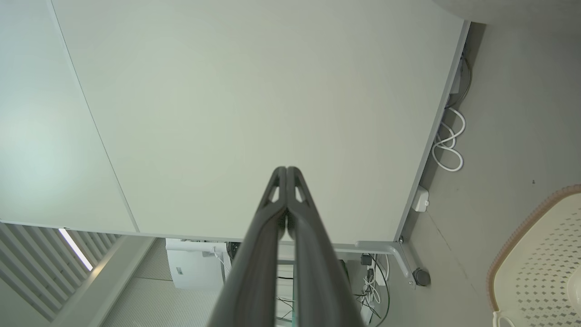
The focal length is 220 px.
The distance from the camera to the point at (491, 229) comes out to 56.5 centimetres.
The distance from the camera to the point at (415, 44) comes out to 60.0 centimetres.
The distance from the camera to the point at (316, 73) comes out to 64.9 centimetres.
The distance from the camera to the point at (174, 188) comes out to 87.6 centimetres.
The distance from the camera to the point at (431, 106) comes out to 68.0 centimetres.
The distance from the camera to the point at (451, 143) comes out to 72.9 centimetres.
